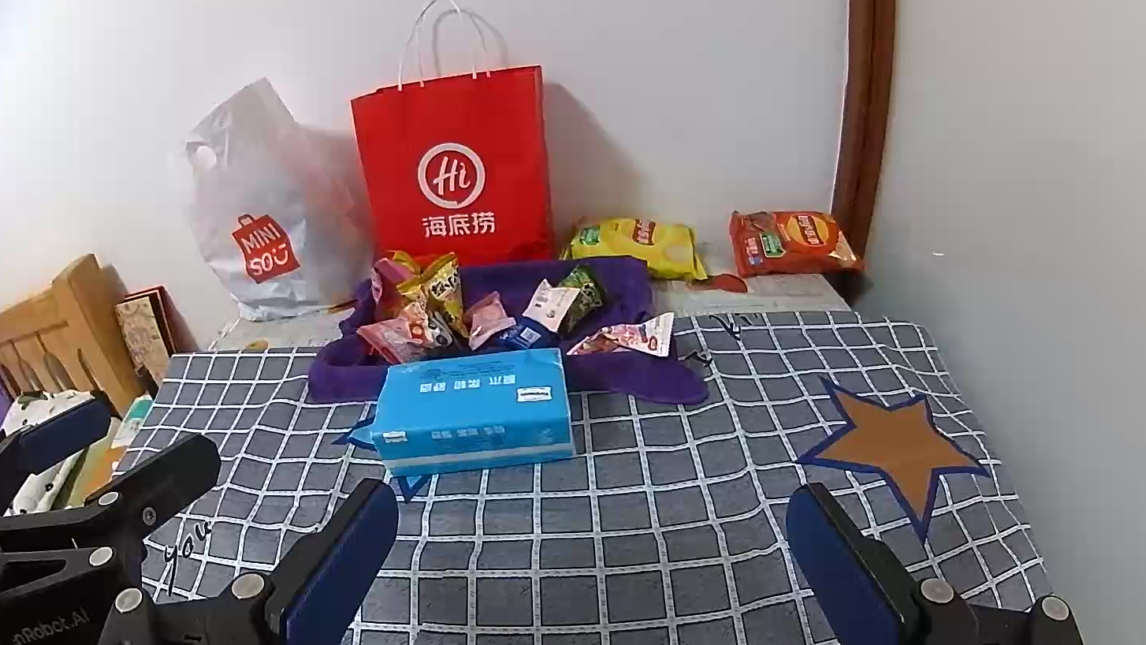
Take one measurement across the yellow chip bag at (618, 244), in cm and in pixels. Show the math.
Physical span ≈ 17.3 cm
Endpoints: (569, 238), (699, 256)
Span in pixels = √((699 − 569)² + (256 − 238)²) = 131 px
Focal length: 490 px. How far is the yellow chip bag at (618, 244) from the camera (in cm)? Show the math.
Distance = focal length × physical span ÷ span in pixels = 490 × 17.3 ÷ 131 = 64.7 cm
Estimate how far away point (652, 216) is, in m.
0.71
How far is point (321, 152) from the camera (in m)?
0.59
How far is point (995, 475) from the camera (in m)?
0.33
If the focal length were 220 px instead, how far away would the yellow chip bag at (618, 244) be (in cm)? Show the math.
Distance = focal length × physical span ÷ span in pixels = 220 × 17.3 ÷ 131 = 29.1 cm
